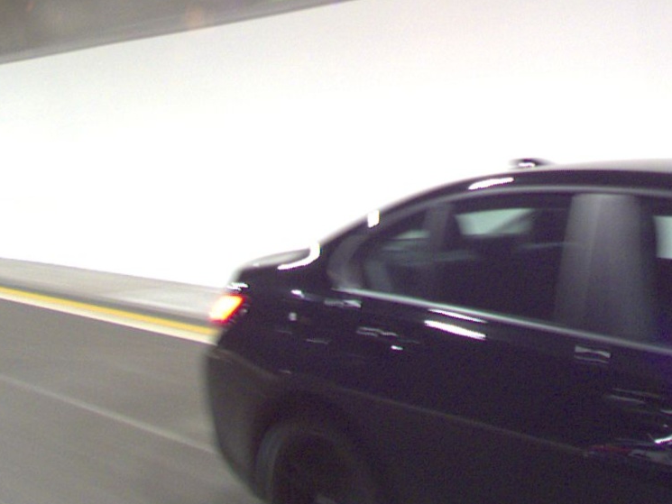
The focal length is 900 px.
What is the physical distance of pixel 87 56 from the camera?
1272 cm

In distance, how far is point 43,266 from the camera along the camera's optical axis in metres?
13.9

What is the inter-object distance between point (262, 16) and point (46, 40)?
16.0ft

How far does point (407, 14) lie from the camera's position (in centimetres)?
829

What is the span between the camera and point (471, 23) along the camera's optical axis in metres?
7.81

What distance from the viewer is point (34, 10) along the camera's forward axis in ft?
43.1

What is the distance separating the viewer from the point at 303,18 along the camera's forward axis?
930cm

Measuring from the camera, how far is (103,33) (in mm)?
12211

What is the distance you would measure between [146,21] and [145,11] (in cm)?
13

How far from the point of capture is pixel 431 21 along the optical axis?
8072 millimetres

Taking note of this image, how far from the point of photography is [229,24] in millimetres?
10257

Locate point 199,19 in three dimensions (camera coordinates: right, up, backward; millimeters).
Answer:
(-1573, 2652, -10586)

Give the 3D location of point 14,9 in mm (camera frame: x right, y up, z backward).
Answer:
(-4638, 3463, -13511)

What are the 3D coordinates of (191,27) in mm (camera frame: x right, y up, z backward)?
(-1693, 2604, -10749)
